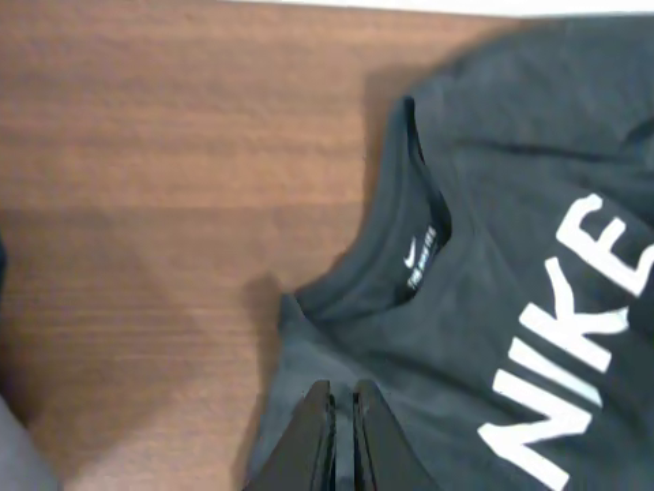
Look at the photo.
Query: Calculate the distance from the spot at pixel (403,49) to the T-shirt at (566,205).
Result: Just about 17.1 cm.
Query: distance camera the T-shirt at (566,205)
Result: About 33.0 cm.
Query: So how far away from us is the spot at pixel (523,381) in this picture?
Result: Close to 31.9 cm.
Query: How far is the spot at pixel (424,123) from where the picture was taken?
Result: Roughly 32.0 cm from the viewpoint.
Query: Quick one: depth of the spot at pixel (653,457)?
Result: 32.7 cm, roughly.
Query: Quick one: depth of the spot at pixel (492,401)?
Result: Close to 31.5 cm.
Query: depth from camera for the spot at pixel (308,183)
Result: I'd estimate 31.3 cm.
